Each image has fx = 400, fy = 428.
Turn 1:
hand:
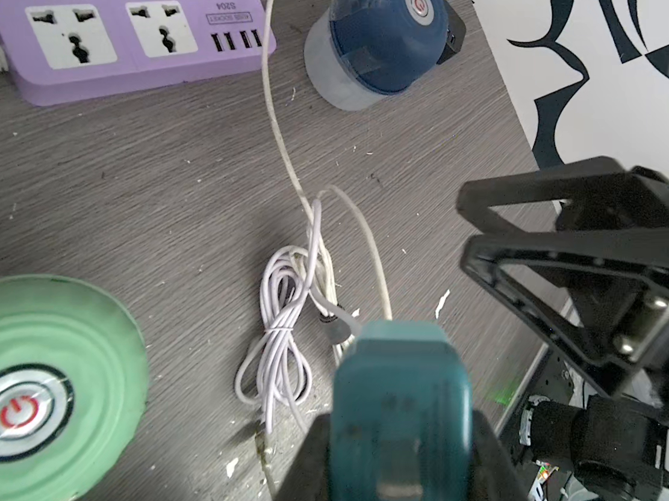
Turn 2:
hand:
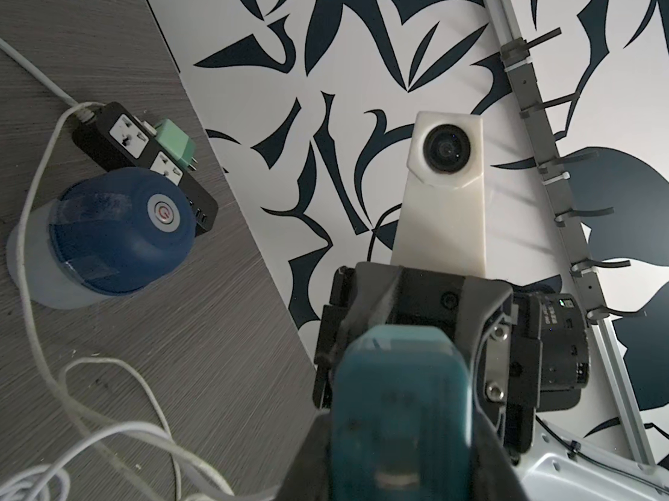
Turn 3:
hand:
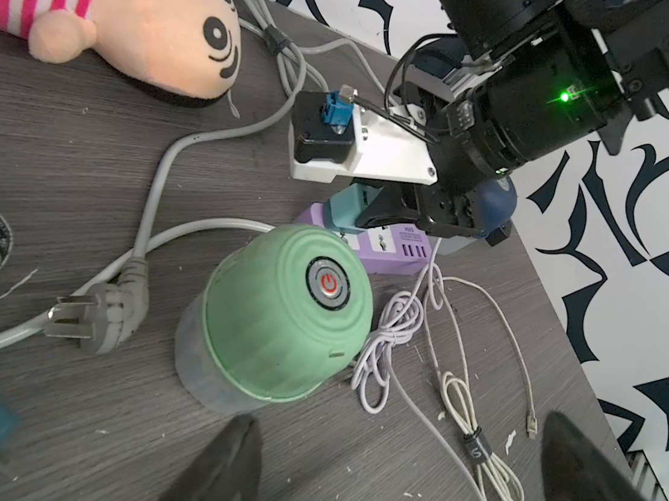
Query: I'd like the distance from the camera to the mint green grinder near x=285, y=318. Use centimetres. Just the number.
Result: 20.0
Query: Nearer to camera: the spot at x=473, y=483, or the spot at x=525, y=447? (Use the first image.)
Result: spot at x=473, y=483
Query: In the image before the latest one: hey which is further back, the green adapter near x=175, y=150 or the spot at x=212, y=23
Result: spot at x=212, y=23
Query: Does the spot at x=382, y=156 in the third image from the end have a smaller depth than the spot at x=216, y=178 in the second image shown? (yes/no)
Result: yes
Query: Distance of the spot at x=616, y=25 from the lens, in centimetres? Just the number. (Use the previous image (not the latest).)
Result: 45.9
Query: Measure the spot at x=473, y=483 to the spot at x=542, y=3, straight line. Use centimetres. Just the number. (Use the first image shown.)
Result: 61.8
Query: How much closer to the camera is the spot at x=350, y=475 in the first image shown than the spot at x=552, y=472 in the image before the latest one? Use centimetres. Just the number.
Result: 20.4
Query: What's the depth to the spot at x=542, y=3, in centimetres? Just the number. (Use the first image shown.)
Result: 50.1
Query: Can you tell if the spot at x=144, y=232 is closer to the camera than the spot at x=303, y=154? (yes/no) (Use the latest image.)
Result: no
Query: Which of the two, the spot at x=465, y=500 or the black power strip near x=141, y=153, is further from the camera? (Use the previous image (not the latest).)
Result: black power strip near x=141, y=153
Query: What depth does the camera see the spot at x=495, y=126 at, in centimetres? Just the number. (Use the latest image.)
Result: 22.0
